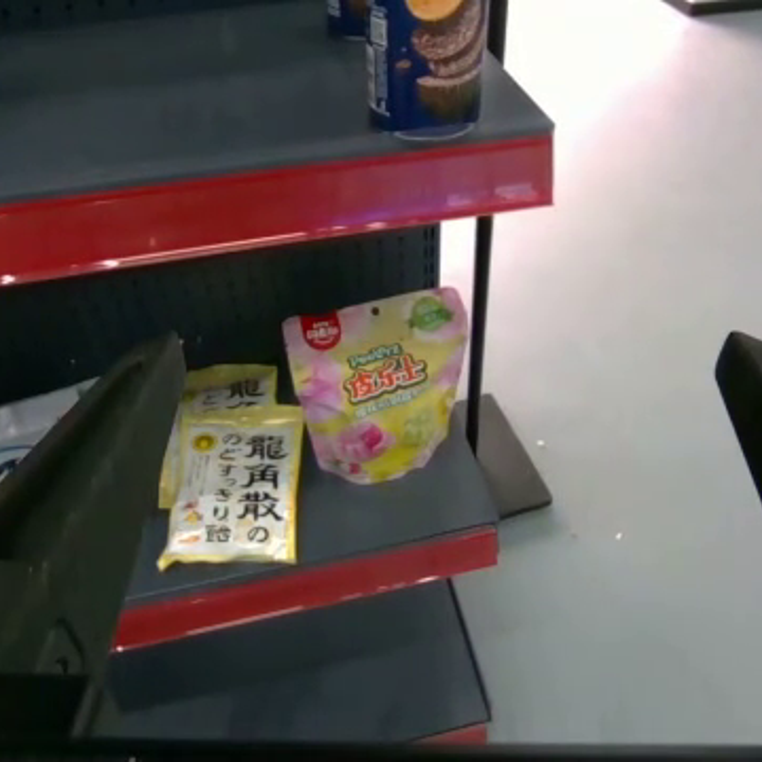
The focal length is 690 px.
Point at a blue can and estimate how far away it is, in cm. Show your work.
Position in the image: (426, 32)
Edge pixels: (369, 69), (481, 69)
Apparent span = 481 - 369 = 112 px
True span ≈ 6.2 cm
Distance from the camera = focal length * true span / apparent span = 690 * 6.2 / 112 = 38.2 cm
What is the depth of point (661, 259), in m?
1.914
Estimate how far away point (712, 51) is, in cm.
279.5
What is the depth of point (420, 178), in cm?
39.5
